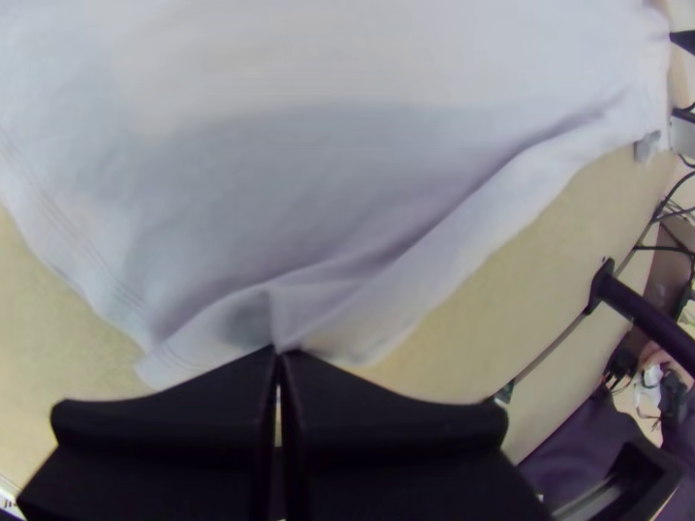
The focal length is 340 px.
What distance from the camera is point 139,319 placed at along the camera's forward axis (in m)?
0.12

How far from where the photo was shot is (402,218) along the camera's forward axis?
0.464ft

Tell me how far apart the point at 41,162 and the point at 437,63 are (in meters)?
0.17

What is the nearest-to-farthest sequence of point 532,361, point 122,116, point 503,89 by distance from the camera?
point 122,116, point 503,89, point 532,361

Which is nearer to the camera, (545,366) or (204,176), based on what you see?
(204,176)

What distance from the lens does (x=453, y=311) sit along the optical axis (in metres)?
0.19

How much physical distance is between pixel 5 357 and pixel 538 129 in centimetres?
31.9

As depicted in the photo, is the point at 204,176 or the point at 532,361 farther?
the point at 532,361

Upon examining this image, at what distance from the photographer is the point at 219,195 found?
0.386 ft

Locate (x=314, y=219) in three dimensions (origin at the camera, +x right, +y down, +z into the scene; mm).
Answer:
(-13, -17, 135)

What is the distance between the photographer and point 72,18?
6.6cm

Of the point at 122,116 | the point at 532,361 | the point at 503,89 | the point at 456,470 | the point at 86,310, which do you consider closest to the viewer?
the point at 456,470

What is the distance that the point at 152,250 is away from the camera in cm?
11.5

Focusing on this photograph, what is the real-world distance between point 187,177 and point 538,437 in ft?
2.07

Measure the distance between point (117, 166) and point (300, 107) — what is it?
72 millimetres

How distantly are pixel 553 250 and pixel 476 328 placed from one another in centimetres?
8.6

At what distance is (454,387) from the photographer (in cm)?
23.3

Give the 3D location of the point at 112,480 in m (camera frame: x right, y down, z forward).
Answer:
(-0.031, 0.031, 0.030)

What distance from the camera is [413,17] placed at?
11.6cm

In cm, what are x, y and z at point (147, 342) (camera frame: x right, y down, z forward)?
(-8.5, 3.6, 12.3)

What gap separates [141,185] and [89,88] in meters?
0.04

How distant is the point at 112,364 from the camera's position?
12.7cm
